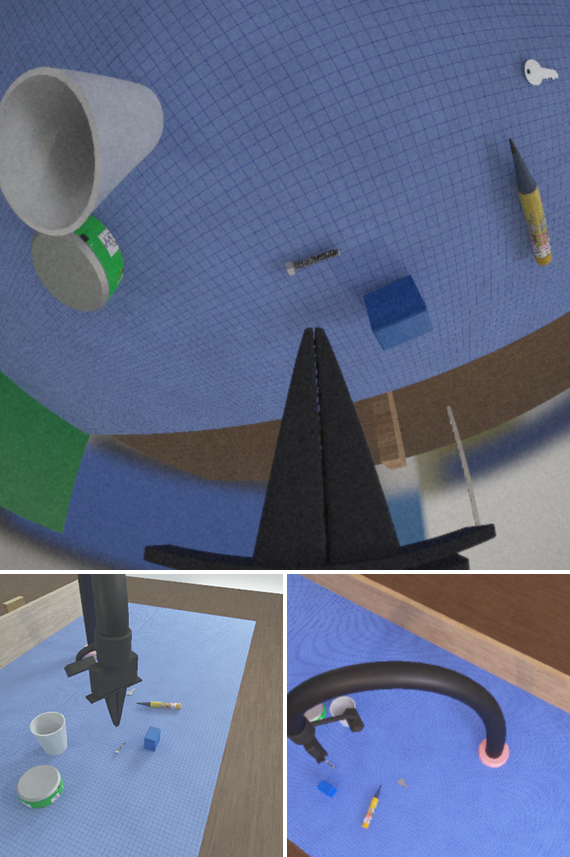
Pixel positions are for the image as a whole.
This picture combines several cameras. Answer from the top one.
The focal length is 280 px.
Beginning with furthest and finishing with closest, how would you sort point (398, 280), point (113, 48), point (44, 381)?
point (44, 381)
point (398, 280)
point (113, 48)

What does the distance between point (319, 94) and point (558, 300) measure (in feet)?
1.12

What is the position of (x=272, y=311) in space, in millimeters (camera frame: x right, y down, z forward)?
(-10, 22, 232)

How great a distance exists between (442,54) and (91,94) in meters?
0.18

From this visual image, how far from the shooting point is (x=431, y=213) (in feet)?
0.55

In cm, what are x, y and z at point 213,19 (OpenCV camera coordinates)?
(-4.1, -14.5, 9.8)

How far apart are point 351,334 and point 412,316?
0.262 feet

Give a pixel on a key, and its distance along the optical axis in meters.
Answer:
(529,75), 0.091 meters

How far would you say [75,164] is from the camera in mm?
121

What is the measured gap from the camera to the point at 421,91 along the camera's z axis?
0.12m

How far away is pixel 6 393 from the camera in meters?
0.42

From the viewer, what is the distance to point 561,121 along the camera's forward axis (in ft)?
0.34

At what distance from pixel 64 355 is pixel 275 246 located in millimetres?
366

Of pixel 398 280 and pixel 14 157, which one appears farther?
pixel 398 280

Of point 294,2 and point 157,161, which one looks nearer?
point 294,2

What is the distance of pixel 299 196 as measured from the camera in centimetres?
16.8

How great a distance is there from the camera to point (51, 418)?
51.4 centimetres

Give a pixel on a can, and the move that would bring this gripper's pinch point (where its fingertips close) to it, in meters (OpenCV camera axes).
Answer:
[80,265], offset (-0.163, -0.037, 0.030)

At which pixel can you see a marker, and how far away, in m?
(532,209), 0.139 m

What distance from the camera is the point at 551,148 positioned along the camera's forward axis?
12.0 centimetres

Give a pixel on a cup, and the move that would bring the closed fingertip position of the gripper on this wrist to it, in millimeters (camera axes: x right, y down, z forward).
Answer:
(64, 143), offset (-144, -105, -21)

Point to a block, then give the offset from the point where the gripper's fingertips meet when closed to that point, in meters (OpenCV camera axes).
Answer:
(397, 313), offset (0.065, -0.004, 0.051)

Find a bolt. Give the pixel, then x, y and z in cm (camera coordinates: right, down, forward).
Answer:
(310, 260), at (1.8, -1.7, 19.0)
